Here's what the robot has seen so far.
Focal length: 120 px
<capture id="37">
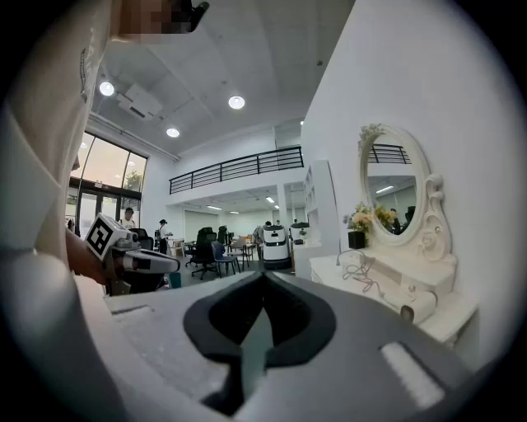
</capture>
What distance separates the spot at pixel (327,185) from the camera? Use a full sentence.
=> The estimated depth of the spot at pixel (327,185) from the camera is 5.3 ft.
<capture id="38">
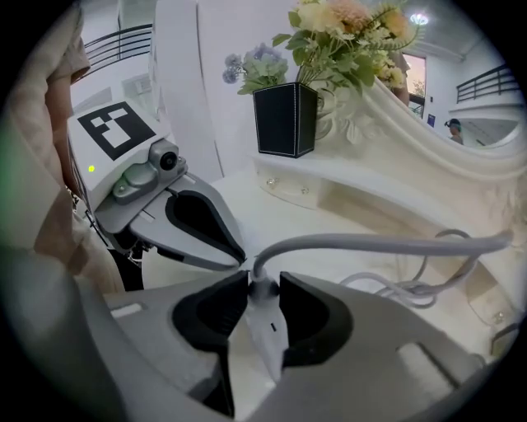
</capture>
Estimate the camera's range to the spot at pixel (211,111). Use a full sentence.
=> Along the camera's viewing axis, the spot at pixel (211,111) is 2.0 ft out.
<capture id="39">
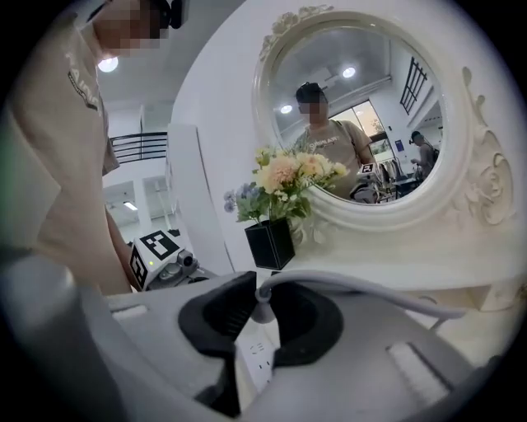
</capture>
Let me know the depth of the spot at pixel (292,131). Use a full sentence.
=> The z-distance from the camera to the spot at pixel (292,131) is 1.2 ft.
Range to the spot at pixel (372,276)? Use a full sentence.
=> In this image, the depth of the spot at pixel (372,276) is roughly 0.5 ft.
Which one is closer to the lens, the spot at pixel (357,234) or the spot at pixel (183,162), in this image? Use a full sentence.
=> Checking the spot at pixel (357,234) against the spot at pixel (183,162), the one with less depth is the spot at pixel (357,234).
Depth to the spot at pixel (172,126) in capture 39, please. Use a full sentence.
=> The camera is separated from the spot at pixel (172,126) in capture 39 by 2.7 ft.
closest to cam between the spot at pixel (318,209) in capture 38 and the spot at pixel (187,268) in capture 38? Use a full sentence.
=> Out of the spot at pixel (318,209) in capture 38 and the spot at pixel (187,268) in capture 38, closest to the camera is the spot at pixel (187,268) in capture 38.
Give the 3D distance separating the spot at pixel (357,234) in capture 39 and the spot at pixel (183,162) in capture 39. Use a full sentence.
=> A string stretched from the spot at pixel (357,234) in capture 39 to the spot at pixel (183,162) in capture 39 would measure 3.8 ft.
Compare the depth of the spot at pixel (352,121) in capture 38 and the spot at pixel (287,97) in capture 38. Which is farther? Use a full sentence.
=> Between the spot at pixel (352,121) in capture 38 and the spot at pixel (287,97) in capture 38, the object deeper in the scene is the spot at pixel (352,121) in capture 38.
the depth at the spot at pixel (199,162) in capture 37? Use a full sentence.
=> The z-distance from the camera to the spot at pixel (199,162) in capture 37 is 16.4 ft.
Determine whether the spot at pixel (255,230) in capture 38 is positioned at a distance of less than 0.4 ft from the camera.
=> no
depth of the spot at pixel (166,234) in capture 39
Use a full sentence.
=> The camera is separated from the spot at pixel (166,234) in capture 39 by 0.6 ft.
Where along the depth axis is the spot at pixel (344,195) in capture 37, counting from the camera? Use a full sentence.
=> The spot at pixel (344,195) in capture 37 lies at roughly 4.2 ft from the camera.
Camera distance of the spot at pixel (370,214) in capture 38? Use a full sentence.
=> The spot at pixel (370,214) in capture 38 has a depth from the camera of 0.7 ft.
